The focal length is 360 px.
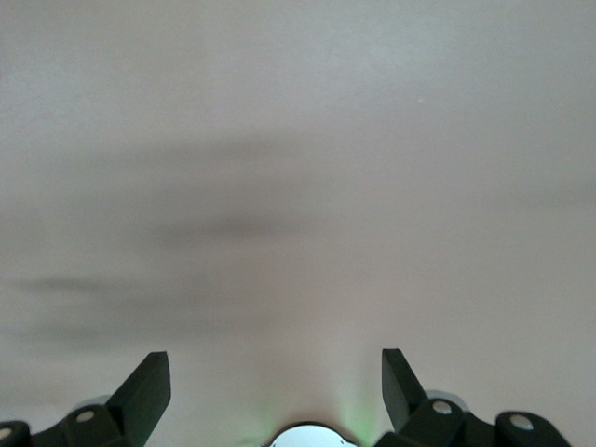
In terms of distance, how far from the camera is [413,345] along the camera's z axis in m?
0.59

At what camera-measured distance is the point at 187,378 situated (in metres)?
0.62

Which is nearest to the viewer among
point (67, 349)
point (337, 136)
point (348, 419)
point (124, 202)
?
point (337, 136)

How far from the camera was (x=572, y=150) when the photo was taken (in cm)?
48.2

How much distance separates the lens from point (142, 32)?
0.43m

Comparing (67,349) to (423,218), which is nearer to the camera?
(423,218)

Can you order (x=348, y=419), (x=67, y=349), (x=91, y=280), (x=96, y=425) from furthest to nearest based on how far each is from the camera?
(x=348, y=419)
(x=67, y=349)
(x=91, y=280)
(x=96, y=425)

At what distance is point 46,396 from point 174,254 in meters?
0.38

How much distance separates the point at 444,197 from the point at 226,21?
36.4 centimetres

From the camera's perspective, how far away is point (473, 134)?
0.47 m

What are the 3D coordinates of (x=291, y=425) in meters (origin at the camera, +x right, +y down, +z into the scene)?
(-0.015, 0.366, 0.655)

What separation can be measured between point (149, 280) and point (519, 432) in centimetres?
54.3

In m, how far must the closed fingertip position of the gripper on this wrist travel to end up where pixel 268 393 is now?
0.52

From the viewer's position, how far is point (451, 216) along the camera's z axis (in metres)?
0.52

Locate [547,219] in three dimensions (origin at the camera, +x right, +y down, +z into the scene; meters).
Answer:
(0.356, -0.008, 0.516)

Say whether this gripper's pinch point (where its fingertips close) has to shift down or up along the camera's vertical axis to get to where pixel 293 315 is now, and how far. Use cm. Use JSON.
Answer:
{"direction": "down", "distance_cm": 8.4}

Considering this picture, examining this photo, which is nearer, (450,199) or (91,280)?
(450,199)

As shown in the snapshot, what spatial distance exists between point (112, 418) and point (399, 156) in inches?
17.67

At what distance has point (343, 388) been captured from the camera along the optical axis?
62.5 centimetres

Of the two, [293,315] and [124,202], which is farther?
[293,315]

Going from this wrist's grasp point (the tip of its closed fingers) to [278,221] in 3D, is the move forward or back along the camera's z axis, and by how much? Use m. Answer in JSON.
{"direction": "forward", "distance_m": 0.354}

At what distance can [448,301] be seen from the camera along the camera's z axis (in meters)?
0.56

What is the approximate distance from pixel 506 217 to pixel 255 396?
19.74 inches

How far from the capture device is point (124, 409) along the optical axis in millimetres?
113

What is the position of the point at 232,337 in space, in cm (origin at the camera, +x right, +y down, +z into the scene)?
(-11.1, 18.4, 58.7)

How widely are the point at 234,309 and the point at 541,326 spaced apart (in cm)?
49.7

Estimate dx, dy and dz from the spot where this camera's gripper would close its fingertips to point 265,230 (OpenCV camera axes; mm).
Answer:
(-39, -52, 359)
